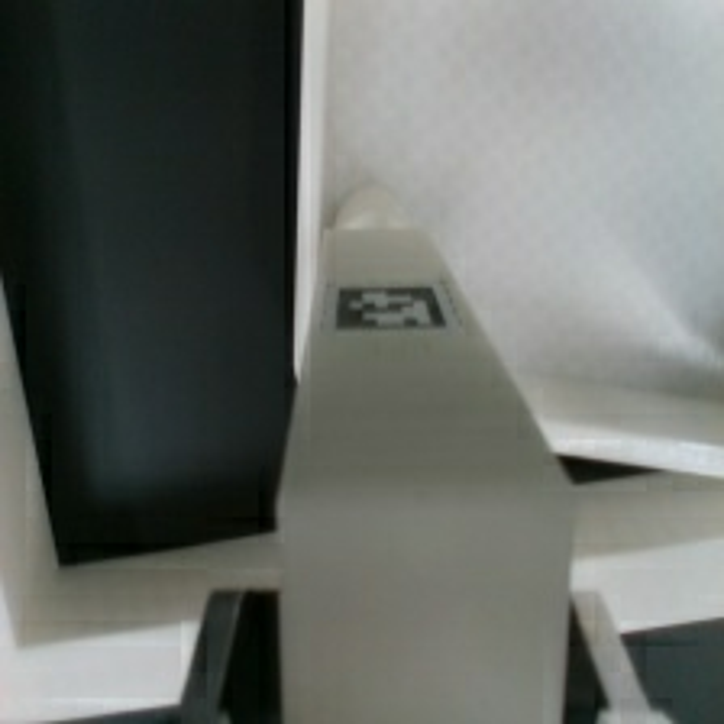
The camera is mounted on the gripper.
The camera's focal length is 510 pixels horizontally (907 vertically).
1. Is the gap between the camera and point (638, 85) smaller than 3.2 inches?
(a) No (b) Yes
(a)
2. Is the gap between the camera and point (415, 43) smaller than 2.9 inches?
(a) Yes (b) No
(b)
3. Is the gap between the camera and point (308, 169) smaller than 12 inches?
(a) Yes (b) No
(a)
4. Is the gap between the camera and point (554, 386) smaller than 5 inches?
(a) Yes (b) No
(b)
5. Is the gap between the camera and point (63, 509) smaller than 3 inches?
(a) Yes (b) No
(b)
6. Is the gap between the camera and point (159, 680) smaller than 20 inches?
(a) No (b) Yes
(b)
